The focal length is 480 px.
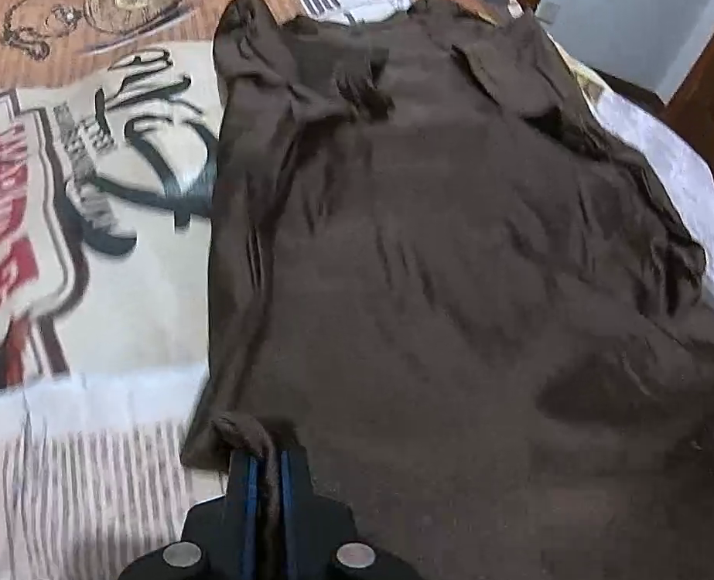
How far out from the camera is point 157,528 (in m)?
0.123

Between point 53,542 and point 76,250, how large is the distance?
0.118 meters

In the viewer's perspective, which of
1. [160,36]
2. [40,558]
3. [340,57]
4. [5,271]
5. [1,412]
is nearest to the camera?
[40,558]

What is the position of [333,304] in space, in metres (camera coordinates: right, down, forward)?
(-0.008, 0.005, 0.175)

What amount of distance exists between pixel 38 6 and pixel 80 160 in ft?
1.067

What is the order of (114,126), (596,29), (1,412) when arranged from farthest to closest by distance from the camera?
1. (596,29)
2. (114,126)
3. (1,412)

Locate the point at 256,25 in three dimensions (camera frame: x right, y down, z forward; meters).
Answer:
(-0.058, -0.178, 0.276)

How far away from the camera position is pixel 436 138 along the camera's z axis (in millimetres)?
243

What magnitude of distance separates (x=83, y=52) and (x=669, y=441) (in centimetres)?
53.4

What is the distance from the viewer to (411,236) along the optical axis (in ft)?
0.686

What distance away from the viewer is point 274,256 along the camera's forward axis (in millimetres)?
183

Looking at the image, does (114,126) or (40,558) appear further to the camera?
(114,126)

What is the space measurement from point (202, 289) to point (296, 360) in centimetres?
5.3

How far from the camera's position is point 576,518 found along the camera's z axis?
5.45 inches

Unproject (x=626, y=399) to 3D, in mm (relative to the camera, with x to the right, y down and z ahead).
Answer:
(123, 44, 184)

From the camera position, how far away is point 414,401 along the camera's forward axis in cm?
15.6

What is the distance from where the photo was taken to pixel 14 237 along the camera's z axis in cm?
16.9

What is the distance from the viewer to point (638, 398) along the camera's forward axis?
0.186 m

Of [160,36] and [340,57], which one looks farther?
[160,36]

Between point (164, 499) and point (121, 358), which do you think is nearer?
point (164, 499)

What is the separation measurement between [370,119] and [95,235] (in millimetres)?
146

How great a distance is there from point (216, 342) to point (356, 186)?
0.335 ft

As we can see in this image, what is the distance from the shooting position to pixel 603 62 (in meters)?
1.746
